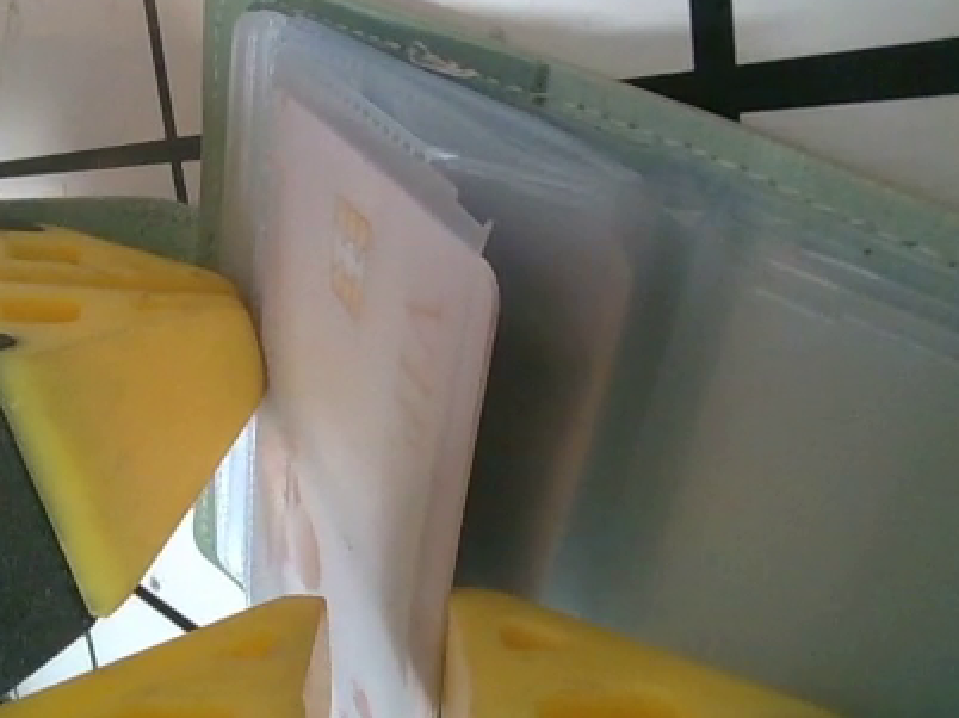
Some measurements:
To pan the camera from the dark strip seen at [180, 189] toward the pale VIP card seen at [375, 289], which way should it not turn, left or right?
Left

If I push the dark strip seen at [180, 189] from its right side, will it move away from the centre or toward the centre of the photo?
Away from the centre

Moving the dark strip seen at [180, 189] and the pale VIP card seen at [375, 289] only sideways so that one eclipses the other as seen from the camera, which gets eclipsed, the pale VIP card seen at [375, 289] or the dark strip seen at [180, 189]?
The dark strip

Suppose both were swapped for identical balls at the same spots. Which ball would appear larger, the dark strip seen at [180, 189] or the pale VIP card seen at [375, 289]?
The pale VIP card

